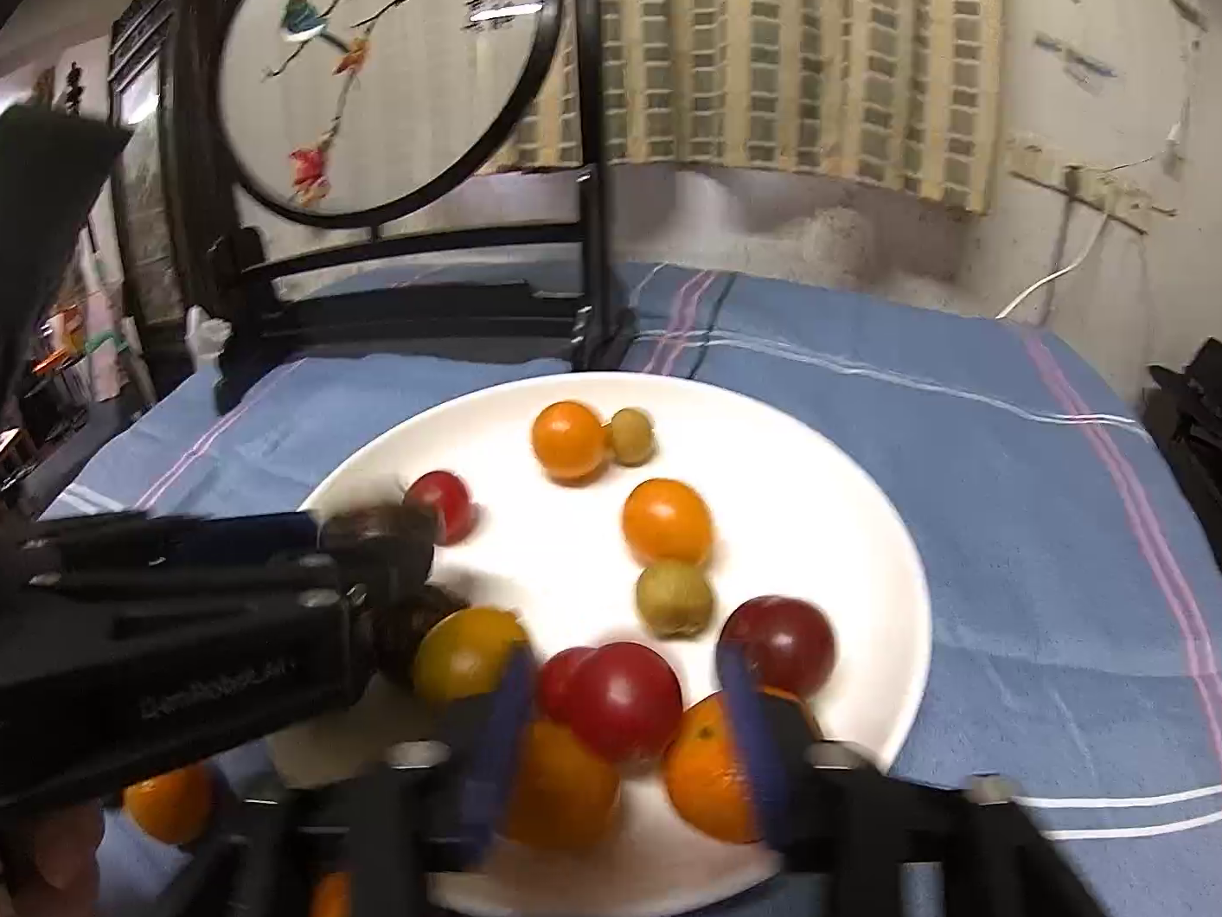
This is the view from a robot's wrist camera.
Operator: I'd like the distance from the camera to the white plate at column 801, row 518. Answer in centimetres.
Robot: 22
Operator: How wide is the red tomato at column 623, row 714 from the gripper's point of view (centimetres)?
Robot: 3
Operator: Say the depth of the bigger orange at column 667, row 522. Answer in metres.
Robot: 0.20
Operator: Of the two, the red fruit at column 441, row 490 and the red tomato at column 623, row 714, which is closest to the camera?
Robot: red tomato
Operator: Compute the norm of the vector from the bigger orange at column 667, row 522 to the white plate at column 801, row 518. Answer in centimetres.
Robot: 7
